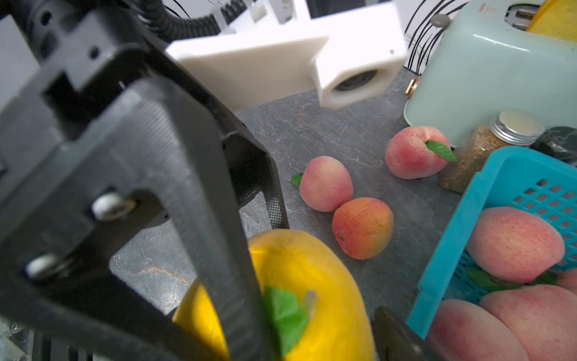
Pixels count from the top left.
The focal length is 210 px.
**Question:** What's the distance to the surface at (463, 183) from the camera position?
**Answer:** 30.3 centimetres

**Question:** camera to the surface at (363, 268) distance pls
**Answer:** 27.3 centimetres

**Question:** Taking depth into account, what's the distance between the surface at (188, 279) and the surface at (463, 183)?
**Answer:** 40.4 centimetres

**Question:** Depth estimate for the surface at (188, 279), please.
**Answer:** 27.1 centimetres

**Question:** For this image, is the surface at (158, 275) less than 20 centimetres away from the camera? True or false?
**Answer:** False

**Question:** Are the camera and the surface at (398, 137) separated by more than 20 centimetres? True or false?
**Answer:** True

